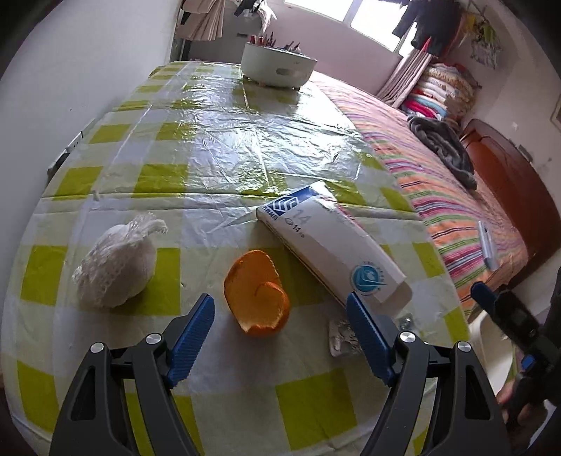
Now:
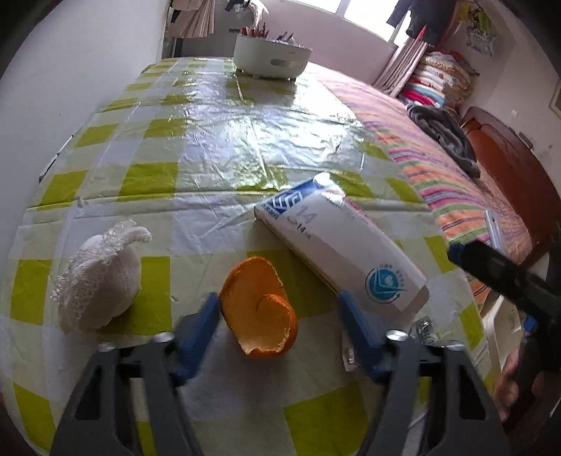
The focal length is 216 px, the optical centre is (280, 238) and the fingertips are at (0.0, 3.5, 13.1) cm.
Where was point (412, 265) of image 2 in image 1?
[392, 263]
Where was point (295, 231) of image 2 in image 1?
[291, 231]
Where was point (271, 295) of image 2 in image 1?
[269, 282]
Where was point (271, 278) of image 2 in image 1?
[269, 269]
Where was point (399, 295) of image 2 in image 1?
[380, 288]
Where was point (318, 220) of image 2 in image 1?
[311, 222]
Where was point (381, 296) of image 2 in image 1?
[363, 289]
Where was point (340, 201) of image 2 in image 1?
[332, 206]
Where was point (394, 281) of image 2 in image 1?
[376, 276]
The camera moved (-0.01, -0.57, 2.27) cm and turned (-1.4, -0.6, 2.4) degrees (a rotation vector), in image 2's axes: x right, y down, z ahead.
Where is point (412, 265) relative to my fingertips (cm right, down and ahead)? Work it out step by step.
In image 1: (392, 263)
Lens distortion: too large to triangulate
Depth ≈ 12.1 cm
Right of the camera ≈ 8.6 cm
Down from the camera ≈ 1.7 cm
Offset = (right, down, depth) - fingertips = (8.6, 1.7, 12.1) - (0.0, 3.5, 13.1) = (8.6, -1.8, -1.0) cm
Would the fingertips close on that exact spot? no
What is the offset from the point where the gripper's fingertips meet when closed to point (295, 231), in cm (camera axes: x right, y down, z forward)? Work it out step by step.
In image 1: (291, 231)
Lens distortion: small
With the camera's turn undone = (291, 231) rotated by (1.4, 0.6, -2.4) degrees = (293, 225)
Shift in y = 225 - 231 = -6 px, too small to triangulate
Depth ≈ 14.8 cm
Right of the camera = (x - centre x) * depth / focal length = (295 - 280) * 14.8 / 216 = 1.0 cm
Down from the camera = (y - centre y) * depth / focal length = (231 - 238) * 14.8 / 216 = -0.5 cm
Offset = (right, down, depth) - fingertips = (1.0, -0.5, 14.8) - (0.0, 3.5, 13.1) = (1.0, -4.0, 1.7) cm
Would the fingertips close on that exact spot? no
